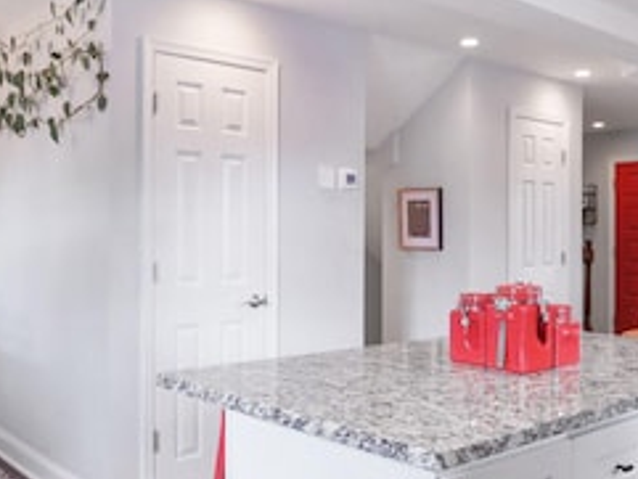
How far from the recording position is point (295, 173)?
399 cm

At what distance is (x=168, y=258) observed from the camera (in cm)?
353

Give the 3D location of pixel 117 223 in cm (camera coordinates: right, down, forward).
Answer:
(-87, -7, 336)

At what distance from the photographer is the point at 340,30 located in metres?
4.21

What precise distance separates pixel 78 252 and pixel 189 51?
3.45ft

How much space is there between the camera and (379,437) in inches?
55.5

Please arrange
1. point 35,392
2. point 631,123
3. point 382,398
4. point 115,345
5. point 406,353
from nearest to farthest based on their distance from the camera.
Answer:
point 382,398, point 406,353, point 115,345, point 35,392, point 631,123

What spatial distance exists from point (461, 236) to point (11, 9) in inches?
121

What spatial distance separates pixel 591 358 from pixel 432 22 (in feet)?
8.08

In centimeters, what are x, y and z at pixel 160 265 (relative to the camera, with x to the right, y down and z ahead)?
(-72, 12, 350)

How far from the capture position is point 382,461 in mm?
1443

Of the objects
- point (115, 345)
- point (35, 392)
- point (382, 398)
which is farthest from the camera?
point (35, 392)

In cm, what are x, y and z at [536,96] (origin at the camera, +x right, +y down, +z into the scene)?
(156, -103, 570)

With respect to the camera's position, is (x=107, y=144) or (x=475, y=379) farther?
(x=107, y=144)

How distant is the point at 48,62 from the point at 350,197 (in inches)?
66.5

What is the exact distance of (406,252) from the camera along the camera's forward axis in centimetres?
569

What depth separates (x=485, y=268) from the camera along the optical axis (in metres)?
5.28

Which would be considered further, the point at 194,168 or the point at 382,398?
the point at 194,168

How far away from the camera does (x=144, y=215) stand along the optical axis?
3.44 m

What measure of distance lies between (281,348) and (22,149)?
1736mm

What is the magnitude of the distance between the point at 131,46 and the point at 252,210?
37.8 inches

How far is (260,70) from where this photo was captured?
3.85 metres

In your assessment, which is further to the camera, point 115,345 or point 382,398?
point 115,345
